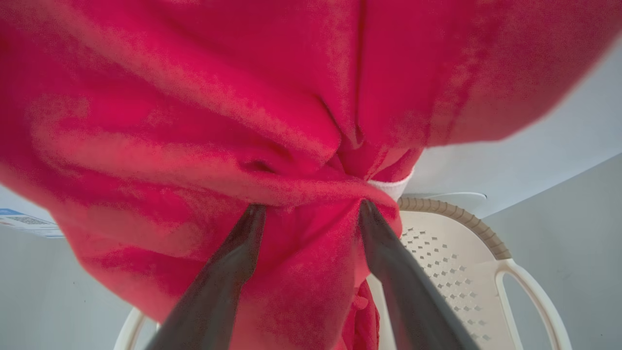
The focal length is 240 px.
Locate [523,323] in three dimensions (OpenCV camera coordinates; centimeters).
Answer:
(28.7, 20.9, 30.4)

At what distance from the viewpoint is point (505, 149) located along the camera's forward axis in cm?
16.4

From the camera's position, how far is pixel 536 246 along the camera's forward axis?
0.361 m

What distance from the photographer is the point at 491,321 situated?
0.560 ft

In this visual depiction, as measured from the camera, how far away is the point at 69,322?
0.274m

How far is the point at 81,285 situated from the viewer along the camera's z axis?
29.5 cm

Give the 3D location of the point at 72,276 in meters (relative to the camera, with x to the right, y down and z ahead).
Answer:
(-0.316, 0.142, 0.299)

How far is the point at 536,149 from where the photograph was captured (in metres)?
0.167

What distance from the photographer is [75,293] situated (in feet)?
0.950

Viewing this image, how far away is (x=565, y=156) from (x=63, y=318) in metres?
0.556

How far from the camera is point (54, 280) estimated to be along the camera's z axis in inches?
11.58

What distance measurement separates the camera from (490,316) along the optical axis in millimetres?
172

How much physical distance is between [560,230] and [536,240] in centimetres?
5.9

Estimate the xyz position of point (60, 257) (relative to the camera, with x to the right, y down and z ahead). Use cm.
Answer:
(-34.2, 12.1, 30.8)

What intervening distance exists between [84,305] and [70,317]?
2.1 centimetres
